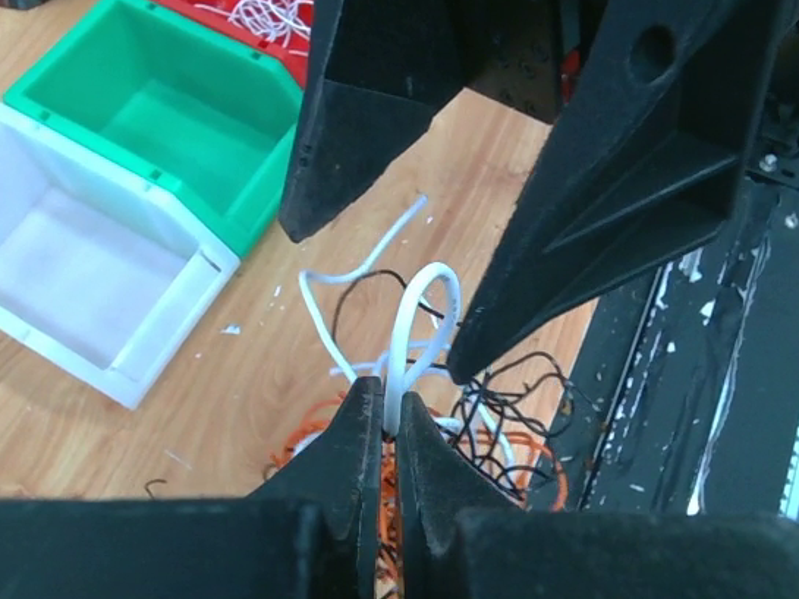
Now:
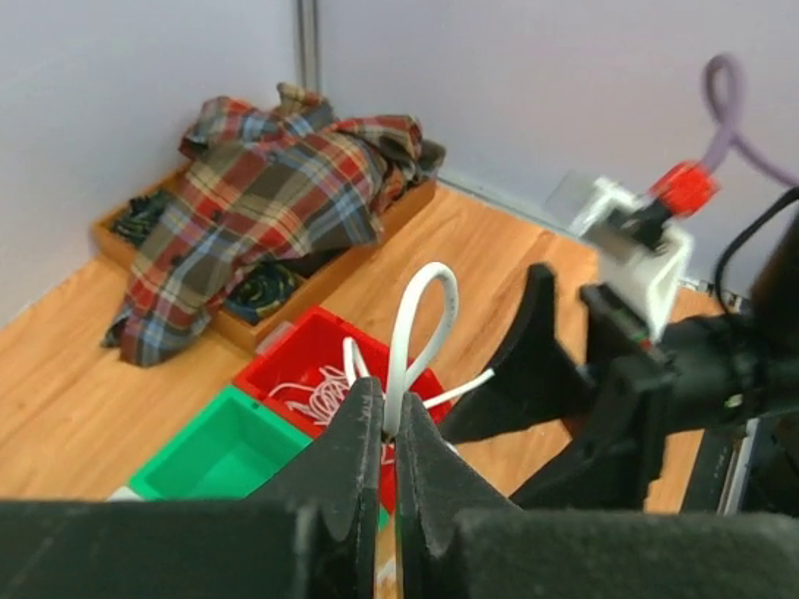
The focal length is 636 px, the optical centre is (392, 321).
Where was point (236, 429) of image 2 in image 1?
[138, 51]
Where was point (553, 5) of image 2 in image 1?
out of view
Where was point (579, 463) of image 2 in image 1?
moved
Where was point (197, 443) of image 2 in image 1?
[87, 60]
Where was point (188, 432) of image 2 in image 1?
[70, 40]
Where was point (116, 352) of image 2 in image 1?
out of view
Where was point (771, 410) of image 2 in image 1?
moved
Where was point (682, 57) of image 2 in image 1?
out of view
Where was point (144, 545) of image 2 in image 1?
on the gripper
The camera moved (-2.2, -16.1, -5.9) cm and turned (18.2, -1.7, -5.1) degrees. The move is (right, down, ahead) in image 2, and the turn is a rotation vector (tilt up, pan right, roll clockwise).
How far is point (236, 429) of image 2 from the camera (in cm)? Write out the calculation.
Match in image 1: (138, 51)
Lens distortion: small
Corrected for the turn = (138, 51) rotated by (-18.2, 1.7, 5.1) degrees = (193, 251)
Disparity in y = 251 - 429 = -178 px
Pixels from centre = 251 - 321 = -70 px
Depth = (focal length × move down - pixels from centre × move ahead) / disparity = (636 × (-16.1) - (-70) × (-5.9)) / (-178) = (-10239.6 - 413) / (-178) = -10652.6 / (-178) = 59.8 cm
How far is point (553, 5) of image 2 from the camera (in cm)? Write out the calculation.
Match in image 1: out of view, so can't triangulate
Depth ≈ 72.9 cm
